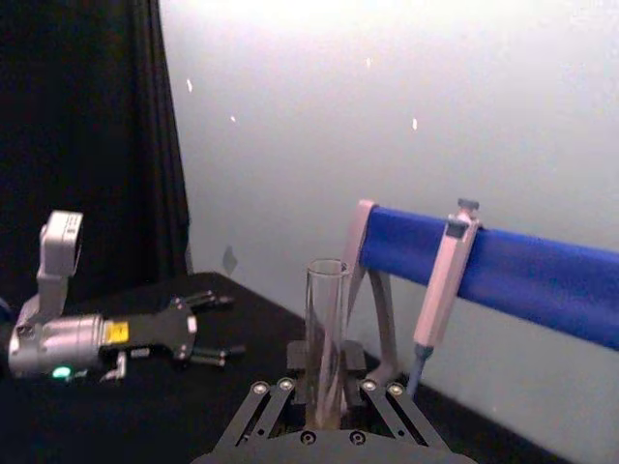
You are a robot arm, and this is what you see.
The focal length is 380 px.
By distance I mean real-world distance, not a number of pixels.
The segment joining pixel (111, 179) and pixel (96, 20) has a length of thirty-six centimetres.
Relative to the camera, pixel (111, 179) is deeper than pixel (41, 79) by thirteen centimetres.
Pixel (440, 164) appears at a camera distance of forty-seven centimetres.
